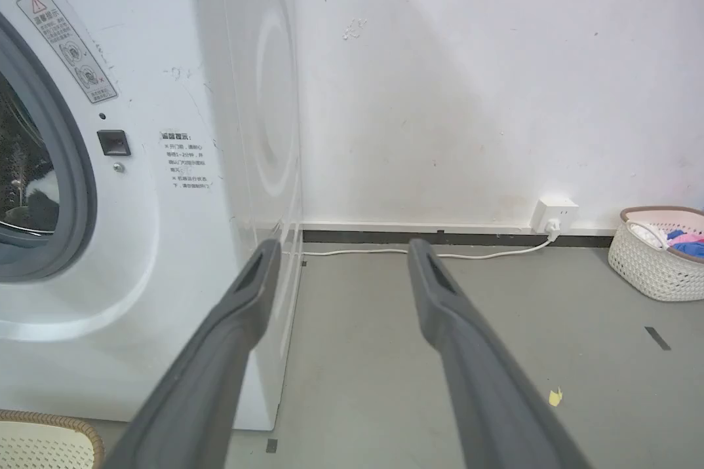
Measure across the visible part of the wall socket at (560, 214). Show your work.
Actual span ≈ 11.0 cm
Endpoints: (533, 214), (576, 214)
Span in pixels = 576 - 533 = 43 px
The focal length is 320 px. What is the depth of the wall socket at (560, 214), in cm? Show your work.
Distance from the camera = focal length × actual span / span in pixels = 320 × 11.0 / 43 = 81.9 cm
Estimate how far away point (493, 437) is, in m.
0.055
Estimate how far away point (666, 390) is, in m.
0.564
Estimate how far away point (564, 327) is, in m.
0.687
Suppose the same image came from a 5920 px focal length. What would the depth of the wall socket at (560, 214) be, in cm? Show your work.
Distance from the camera = focal length × actual span / span in pixels = 5920 × 11.0 / 43 = 1514.4 cm
